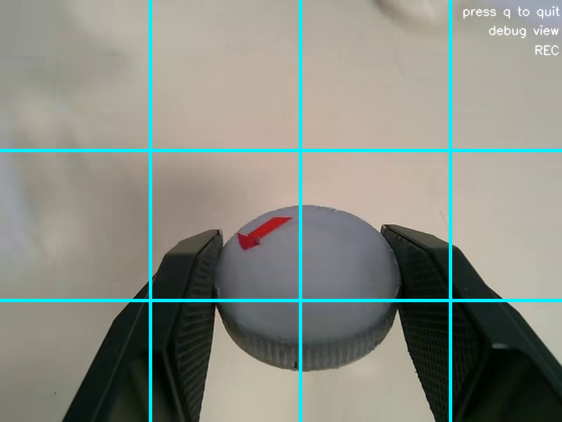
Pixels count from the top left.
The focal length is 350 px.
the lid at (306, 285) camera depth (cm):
7.9
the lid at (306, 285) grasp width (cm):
4.4
